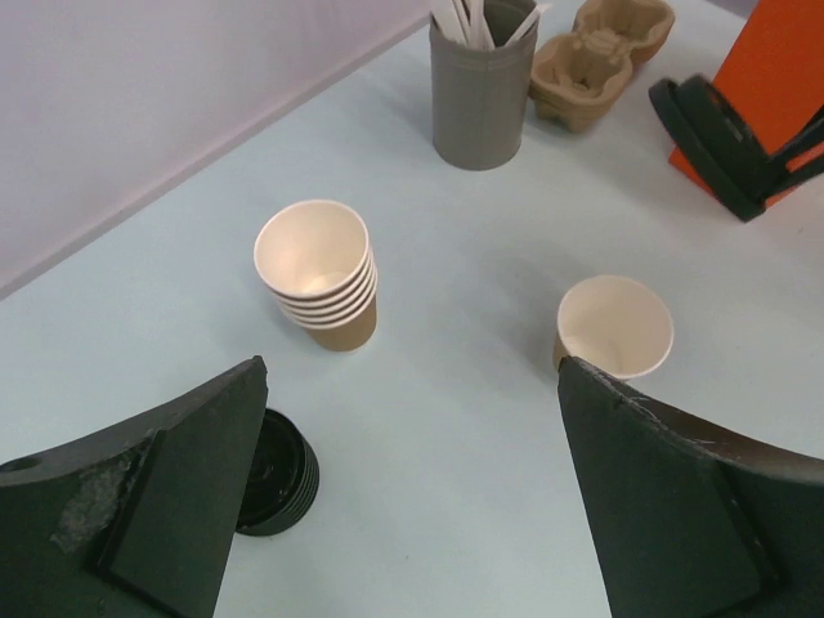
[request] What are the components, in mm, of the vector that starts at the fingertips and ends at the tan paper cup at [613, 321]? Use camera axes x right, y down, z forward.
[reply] (177, -10, 297)
